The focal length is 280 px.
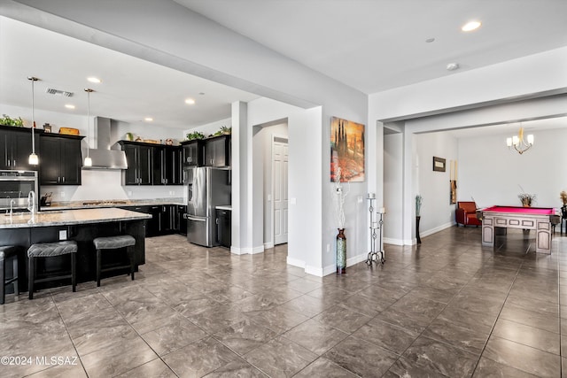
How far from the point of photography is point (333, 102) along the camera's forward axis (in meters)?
4.48

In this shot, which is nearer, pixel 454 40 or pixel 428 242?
pixel 454 40

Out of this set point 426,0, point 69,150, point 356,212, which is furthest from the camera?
point 69,150

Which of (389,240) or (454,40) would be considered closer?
(454,40)

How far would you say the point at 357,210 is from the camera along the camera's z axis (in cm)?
494

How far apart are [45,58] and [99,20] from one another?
244cm

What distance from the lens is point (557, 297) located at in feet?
11.2

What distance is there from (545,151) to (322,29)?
9116 millimetres

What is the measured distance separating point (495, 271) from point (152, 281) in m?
5.21

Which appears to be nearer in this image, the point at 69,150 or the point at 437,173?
the point at 69,150

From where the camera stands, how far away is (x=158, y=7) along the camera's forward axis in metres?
2.42

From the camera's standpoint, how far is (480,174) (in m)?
9.49

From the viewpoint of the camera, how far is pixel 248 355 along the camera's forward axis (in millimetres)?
2258

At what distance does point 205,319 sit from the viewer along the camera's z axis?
289cm

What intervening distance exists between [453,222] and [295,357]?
906 cm

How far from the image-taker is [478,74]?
13.0ft

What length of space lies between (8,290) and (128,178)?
4.26 m

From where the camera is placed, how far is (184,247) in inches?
249

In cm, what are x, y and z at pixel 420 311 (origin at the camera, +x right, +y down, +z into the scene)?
(147, 131, 305)

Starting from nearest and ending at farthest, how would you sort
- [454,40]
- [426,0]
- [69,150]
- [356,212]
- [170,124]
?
[426,0]
[454,40]
[356,212]
[69,150]
[170,124]

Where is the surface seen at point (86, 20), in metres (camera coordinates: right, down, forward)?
(-1.42, -1.21, 2.05)

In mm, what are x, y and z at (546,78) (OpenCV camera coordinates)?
(3239, -1365, 3510)

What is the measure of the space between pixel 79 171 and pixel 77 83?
9.28 ft
